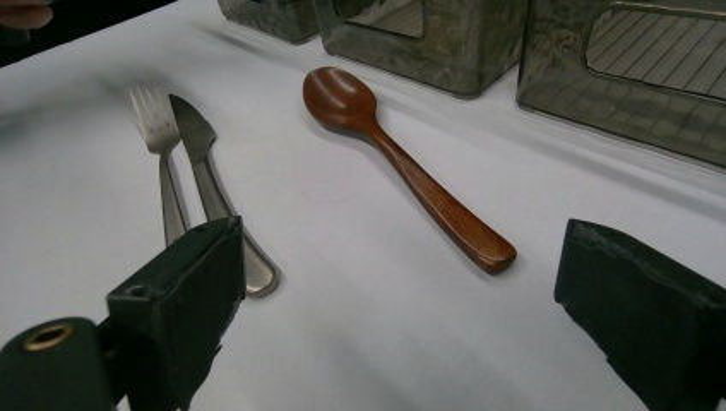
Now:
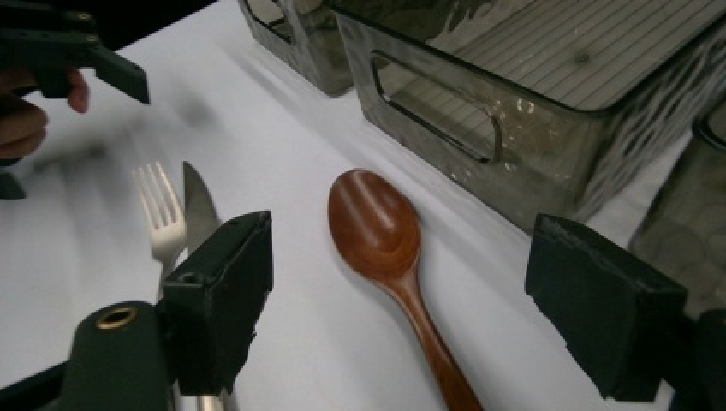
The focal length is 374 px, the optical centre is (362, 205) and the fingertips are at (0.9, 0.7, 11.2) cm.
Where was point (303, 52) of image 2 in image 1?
[273, 5]
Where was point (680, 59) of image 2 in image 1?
out of view
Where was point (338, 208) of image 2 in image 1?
[311, 92]
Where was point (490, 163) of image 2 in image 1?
[420, 40]
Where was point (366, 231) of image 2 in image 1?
[334, 100]
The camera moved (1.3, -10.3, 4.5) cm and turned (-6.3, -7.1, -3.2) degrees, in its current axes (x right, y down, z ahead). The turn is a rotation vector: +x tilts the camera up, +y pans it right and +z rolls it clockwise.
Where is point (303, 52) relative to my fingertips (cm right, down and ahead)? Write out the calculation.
Match in image 1: (273, 5)
Lens distortion: small
With the camera's turn undone = (273, 5) rotated by (6.3, 7.1, 3.2) degrees = (329, -50)
Parallax in y = -50 - 52 = -102 px
Pixels from centre = -50 - 205 = -255 px
Depth = (focal length * move down - pixels from centre * move ahead) / parallax = (374 * (-10.3) - (-255) * 4.5) / (-102) = (-3852.2 - (-1147.5)) / (-102) = -2704.7 / (-102) = 26.5 cm
Right of the camera = (x - centre x) * depth / focal length = (303 - 362) * 26.5 / 374 = -4.2 cm
Down from the camera = (y - centre y) * depth / focal length = (52 - 205) * 26.5 / 374 = -10.8 cm
From the fingertips = (right, down, depth) - fingertips = (-4.2, -10.8, 26.5) - (0.9, 0.7, 11.2) = (-5.1, -11.5, 15.3) cm
Between the fingers? no
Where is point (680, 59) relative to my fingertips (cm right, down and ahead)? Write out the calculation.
Match in image 1: out of view, so can't triangulate
Depth ~ 11.5 cm
Right of the camera = (x - centre x) * depth / focal length = (680 - 362) * 11.5 / 374 = 9.8 cm
Down from the camera = (y - centre y) * depth / focal length = (59 - 205) * 11.5 / 374 = -4.5 cm
From the fingertips = (right, down, depth) - fingertips = (9.8, -4.5, 11.5) - (0.9, 0.7, 11.2) = (8.9, -5.2, 0.3) cm
Between the fingers? no
